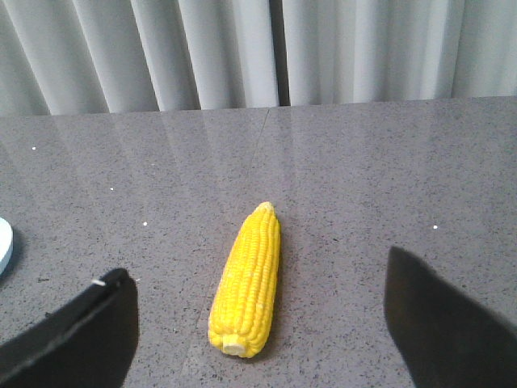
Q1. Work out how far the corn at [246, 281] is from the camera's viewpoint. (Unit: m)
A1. 0.335m.

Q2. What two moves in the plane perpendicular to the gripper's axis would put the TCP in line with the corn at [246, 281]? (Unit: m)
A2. 0.012m to the left and 0.123m down.

